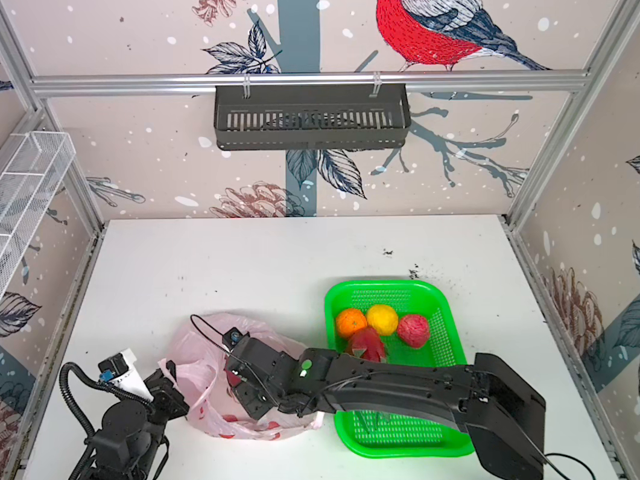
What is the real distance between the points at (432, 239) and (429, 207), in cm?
10.2
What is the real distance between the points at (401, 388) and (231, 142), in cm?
63.7
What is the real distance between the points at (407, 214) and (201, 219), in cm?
60.4
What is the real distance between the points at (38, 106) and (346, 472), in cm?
101.1
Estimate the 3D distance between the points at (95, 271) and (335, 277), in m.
0.626
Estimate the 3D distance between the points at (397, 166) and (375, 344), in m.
0.521
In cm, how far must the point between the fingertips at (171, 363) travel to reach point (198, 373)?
5.2
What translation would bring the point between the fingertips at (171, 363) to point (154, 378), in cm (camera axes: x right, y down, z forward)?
-0.8, 0.7, -7.7
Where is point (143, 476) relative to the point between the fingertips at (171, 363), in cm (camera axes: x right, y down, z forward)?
0.3, 12.1, -16.5
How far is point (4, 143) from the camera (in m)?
0.899
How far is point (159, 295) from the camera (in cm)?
109.8
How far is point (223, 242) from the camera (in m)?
1.250
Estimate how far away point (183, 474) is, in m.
0.822
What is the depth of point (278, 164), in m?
1.171
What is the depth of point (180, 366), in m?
0.791
